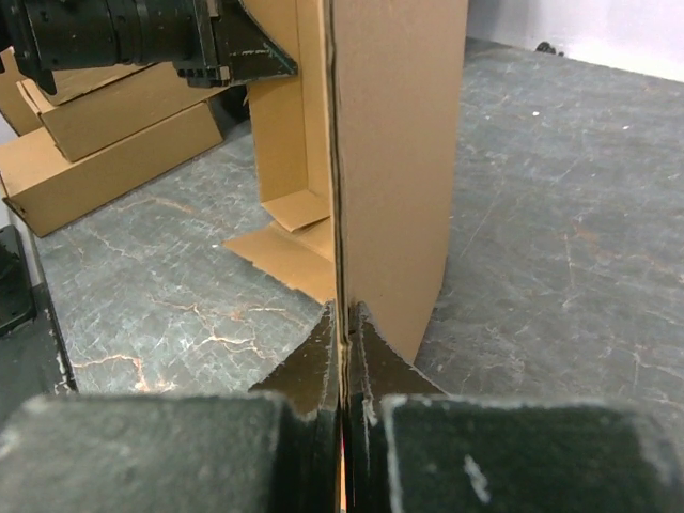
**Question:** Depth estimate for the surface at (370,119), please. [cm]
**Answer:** 13.4 cm

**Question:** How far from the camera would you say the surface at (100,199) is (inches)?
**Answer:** 22.8 in

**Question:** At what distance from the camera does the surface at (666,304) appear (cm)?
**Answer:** 32.3 cm

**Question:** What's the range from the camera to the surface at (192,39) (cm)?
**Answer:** 35.0 cm

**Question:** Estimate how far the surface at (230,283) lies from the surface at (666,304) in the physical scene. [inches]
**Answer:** 13.9 in

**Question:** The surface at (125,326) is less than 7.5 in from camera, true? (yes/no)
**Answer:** no

